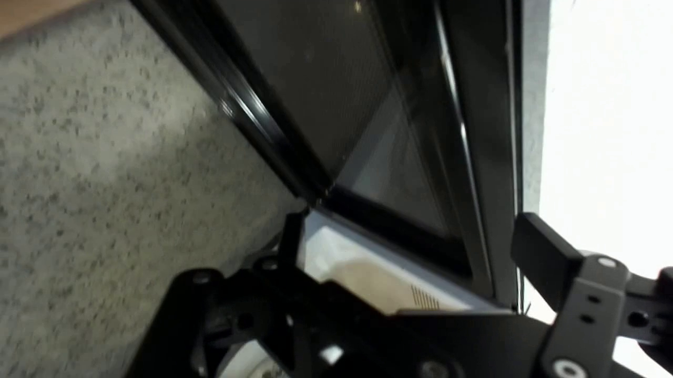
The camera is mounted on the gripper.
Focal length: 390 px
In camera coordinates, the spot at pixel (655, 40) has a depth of 7.0 inches.
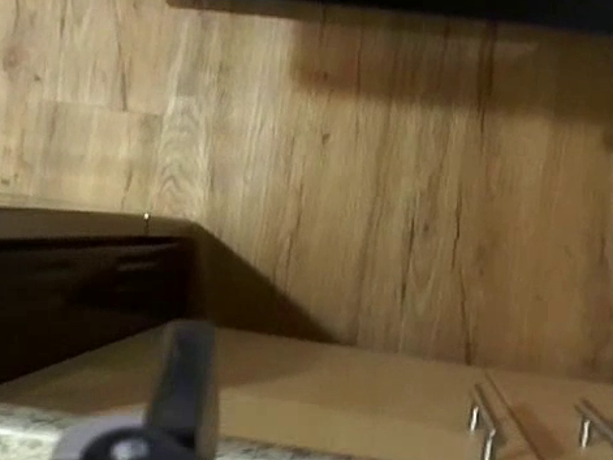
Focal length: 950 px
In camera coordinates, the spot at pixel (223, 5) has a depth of 53.3 inches.
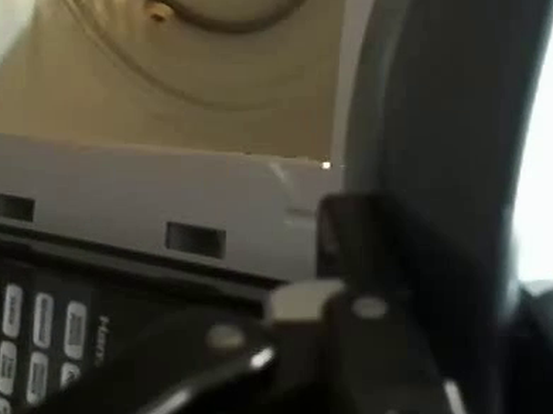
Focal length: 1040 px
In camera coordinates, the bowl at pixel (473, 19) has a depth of 5.4 inches.
